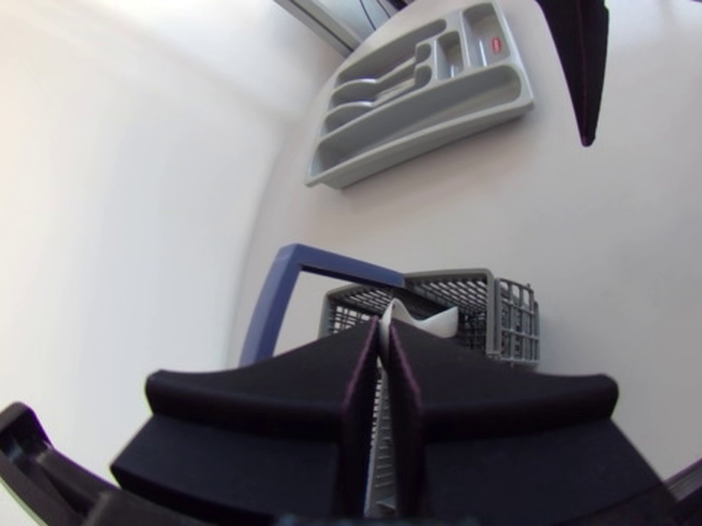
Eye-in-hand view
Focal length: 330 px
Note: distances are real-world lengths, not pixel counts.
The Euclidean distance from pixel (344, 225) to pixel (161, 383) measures 46 cm.
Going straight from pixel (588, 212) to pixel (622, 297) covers 9 cm.
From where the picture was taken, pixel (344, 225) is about 50 cm away.
